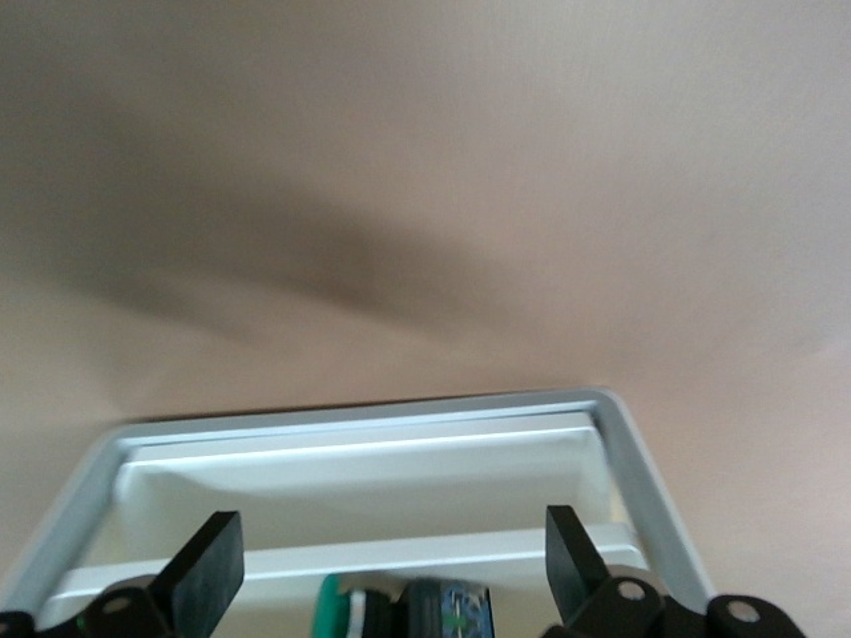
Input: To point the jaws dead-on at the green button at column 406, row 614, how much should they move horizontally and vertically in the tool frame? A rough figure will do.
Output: Needs 0 millimetres to the right and 66 millimetres down to point at the green button at column 406, row 614.
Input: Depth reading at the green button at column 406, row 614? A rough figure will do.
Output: 218 millimetres or so.
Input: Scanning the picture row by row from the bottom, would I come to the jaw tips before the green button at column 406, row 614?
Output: No.
